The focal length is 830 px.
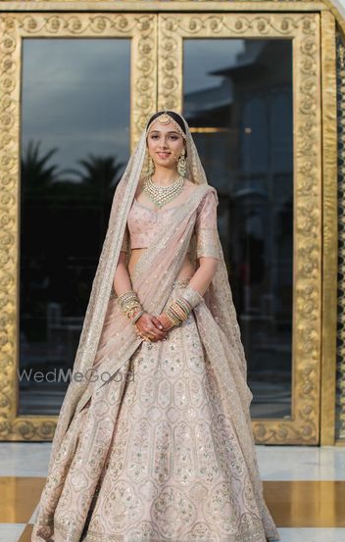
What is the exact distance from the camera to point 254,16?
14.5 feet

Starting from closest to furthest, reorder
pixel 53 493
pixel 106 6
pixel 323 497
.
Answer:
pixel 53 493
pixel 323 497
pixel 106 6

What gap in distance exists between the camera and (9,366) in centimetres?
444

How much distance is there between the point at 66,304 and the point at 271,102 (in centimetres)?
158

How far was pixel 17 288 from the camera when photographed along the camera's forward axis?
444 centimetres

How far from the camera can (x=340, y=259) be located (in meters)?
4.48

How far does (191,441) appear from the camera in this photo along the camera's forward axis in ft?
8.68

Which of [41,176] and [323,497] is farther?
[41,176]

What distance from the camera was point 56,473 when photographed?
2728 millimetres

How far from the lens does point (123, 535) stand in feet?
8.25

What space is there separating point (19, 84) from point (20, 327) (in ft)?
4.34

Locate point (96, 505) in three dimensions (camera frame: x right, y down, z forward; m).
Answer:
(-0.24, 0.74, 2.63)

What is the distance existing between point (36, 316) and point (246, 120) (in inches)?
62.0

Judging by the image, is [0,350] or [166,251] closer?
[166,251]

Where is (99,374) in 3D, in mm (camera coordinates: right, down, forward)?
(-246, 350, 2785)

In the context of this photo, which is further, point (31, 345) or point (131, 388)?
point (31, 345)

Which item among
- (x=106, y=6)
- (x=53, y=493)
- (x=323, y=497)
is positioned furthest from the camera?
(x=106, y=6)

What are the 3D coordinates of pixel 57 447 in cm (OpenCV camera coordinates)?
(-39, 60, 282)

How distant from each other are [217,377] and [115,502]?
0.53 metres

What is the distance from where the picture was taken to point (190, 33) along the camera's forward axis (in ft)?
14.5

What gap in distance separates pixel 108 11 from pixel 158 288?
2142mm

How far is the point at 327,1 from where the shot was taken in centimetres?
440

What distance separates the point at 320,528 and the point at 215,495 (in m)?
0.65
